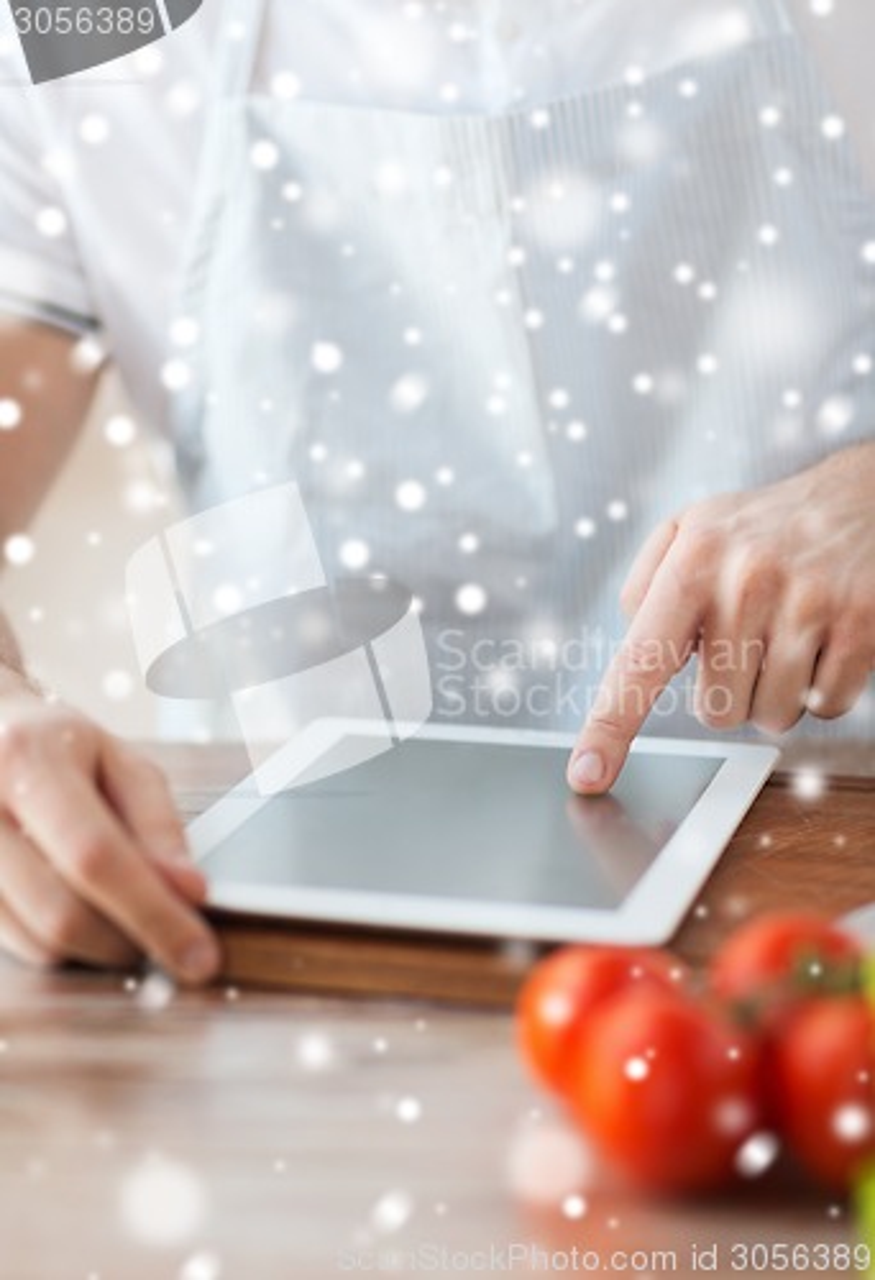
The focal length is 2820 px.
- Tell me if the red tomato near <666, 1089> would slide into a 200mm opening without touching the sides.
= yes
- the red tomato near <666, 1089> or the tablet pc near <482, 838> nearer to camera
= red tomato
- Give me the longest visible dimension of the tablet pc near <482, 838>. Give it in millimeters.
= 249
